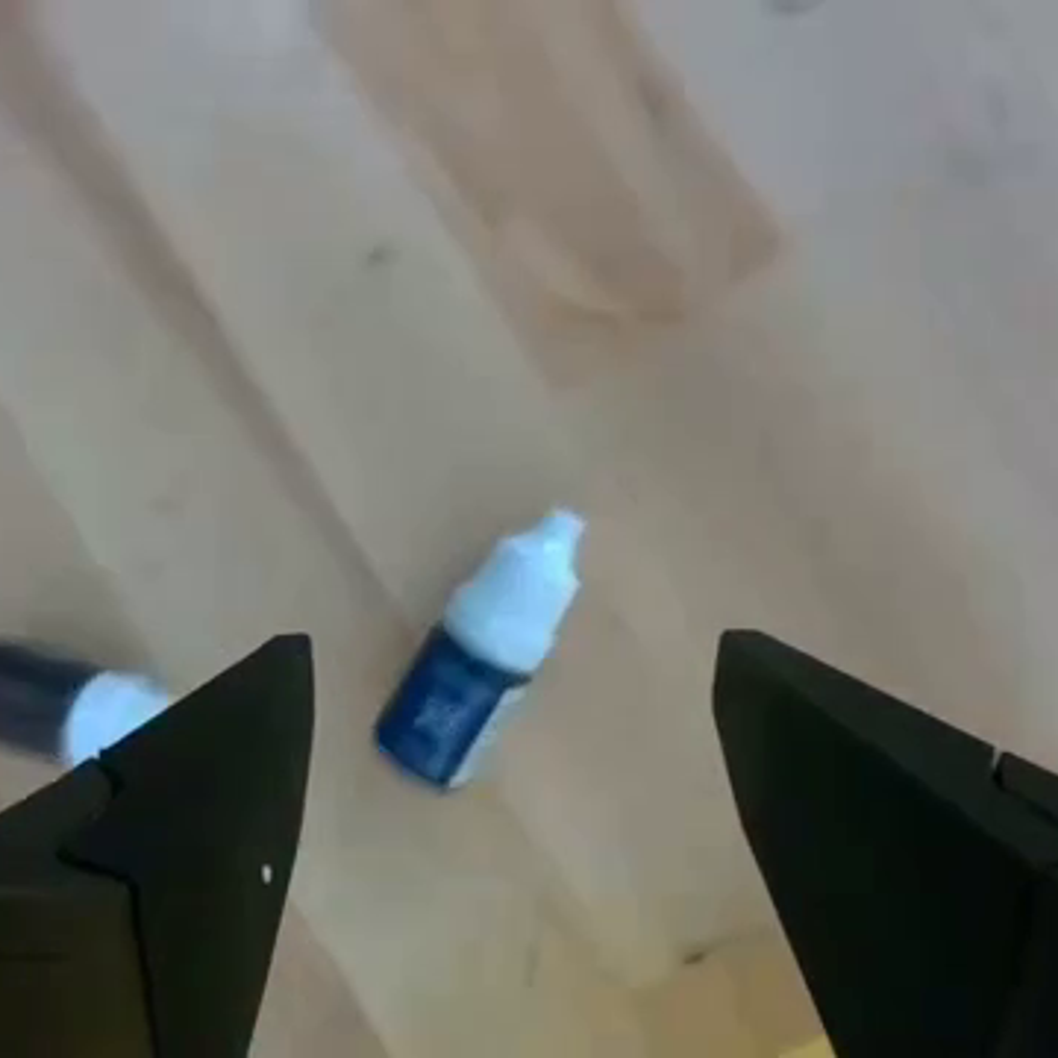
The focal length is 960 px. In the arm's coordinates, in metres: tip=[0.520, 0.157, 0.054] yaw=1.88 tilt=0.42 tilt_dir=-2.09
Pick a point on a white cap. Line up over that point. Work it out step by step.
White cap: pixel (518, 592)
Spot straight below the gripper: (599, 617)
Error right in the picture ≈ -0.011 m
Error up in the picture ≈ 0.006 m
Picture right, in the arm's axes = (cos(yaw), sin(yaw)) = (cos(1.88), sin(1.88)) = (-0.304, 0.953)
Picture up, in the arm's axes = (-sin(yaw), cos(yaw)) = (-0.953, -0.304)
Move = error right × picture right + error up × picture up = -0.011 × (-0.304, 0.953) + 0.006 × (-0.953, -0.304) = (-0.002, -0.012) m
Goal = tip + move = (0.520, 0.157) + (-0.002, -0.012) = (0.518, 0.145) m
Length of the move = √((-0.002)² + (-0.012)²) = 0.012 m
Lined up to begin with (within 0.02 m)? 0.012 < 0.02, so yes
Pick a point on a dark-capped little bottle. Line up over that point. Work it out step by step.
Dark-capped little bottle: pixel (51, 700)
Spot straight below the gripper: (599, 617)
Error right in the picture ≈ -0.094 m
Error up in the picture ≈ -0.016 m
Picture right, in the arm's axes = (cos(yaw), sin(yaw)) = (cos(1.88), sin(1.88)) = (-0.304, 0.953)
Picture up, in the arm's axes = (-sin(yaw), cos(yaw)) = (-0.953, -0.304)
Move = error right × picture right + error up × picture up = -0.094 × (-0.304, 0.953) + (-0.016) × (-0.953, -0.304) = (0.044, -0.085) m
Goal = tip + move = (0.520, 0.157) + (0.044, -0.085) = (0.564, 0.072) m
Length of the move = √(0.044² + (-0.085)²) = 0.096 m
Lined up to begin with (within 0.02 m)? 0.096 ≥ 0.02, so no
